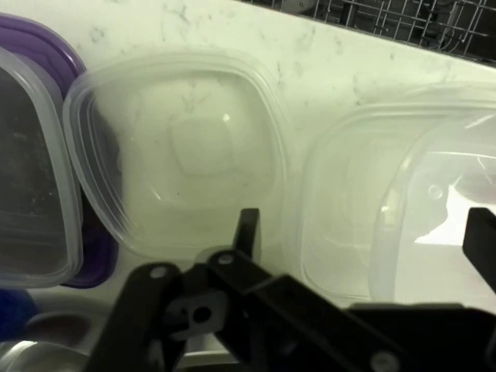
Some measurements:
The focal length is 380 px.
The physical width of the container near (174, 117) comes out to 16.5 centimeters.
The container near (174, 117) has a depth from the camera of 33.0 centimeters.
